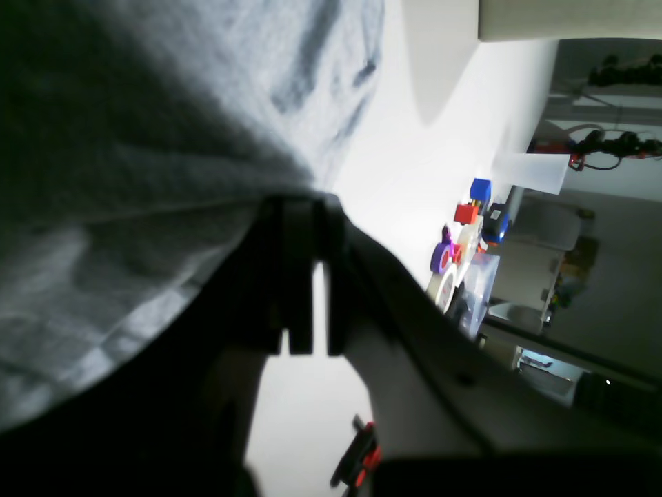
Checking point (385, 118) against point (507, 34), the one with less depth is point (385, 118).
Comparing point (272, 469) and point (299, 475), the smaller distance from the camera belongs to point (272, 469).
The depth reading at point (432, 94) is forty-three centimetres.
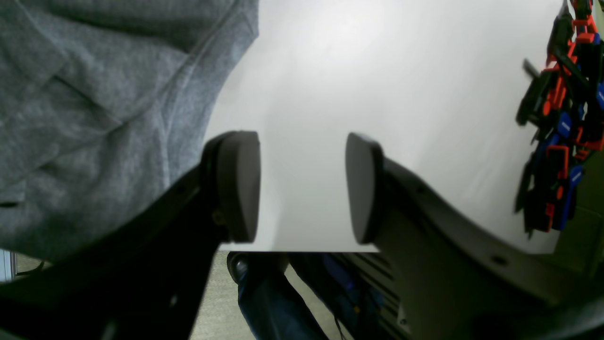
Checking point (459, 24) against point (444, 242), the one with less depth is point (444, 242).
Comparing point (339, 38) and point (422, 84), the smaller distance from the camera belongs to point (339, 38).
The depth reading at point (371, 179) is nine centimetres.
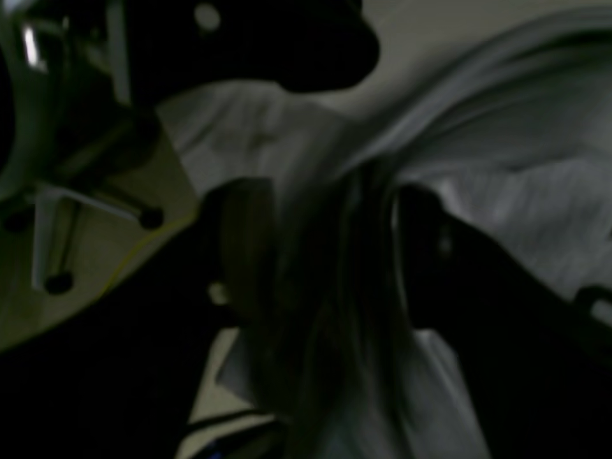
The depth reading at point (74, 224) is one hundred twenty-nine centimetres.
